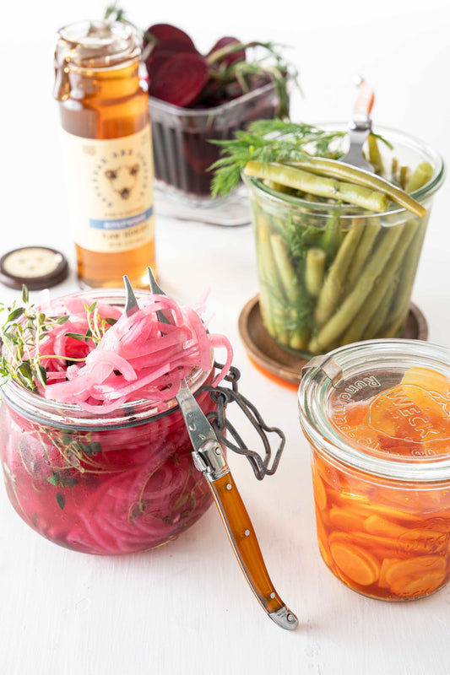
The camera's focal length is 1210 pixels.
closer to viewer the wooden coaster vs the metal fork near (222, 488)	The metal fork
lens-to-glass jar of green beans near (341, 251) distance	64.4 centimetres
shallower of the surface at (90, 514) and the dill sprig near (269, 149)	The surface at (90, 514)
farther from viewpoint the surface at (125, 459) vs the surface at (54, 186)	The surface at (54, 186)
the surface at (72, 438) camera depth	53.6 centimetres
